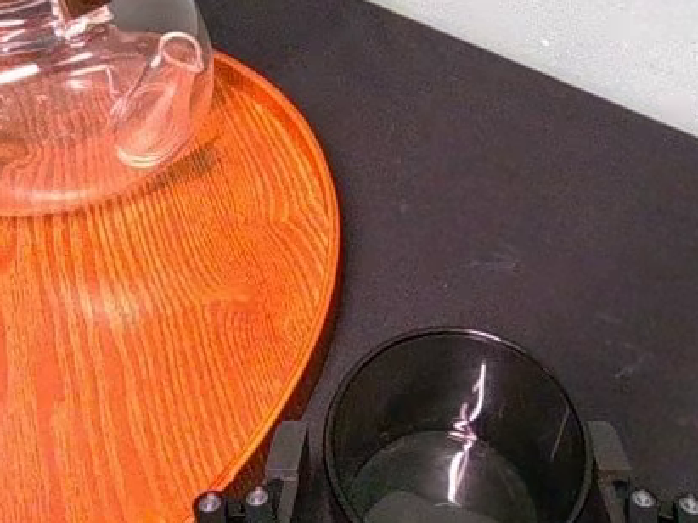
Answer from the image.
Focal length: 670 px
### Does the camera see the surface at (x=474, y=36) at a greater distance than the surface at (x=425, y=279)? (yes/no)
Yes

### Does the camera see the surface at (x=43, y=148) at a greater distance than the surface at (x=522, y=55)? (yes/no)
No

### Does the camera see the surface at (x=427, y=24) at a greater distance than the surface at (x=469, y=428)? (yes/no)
Yes

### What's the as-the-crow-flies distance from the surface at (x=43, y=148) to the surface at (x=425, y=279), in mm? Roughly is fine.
About 154 millimetres

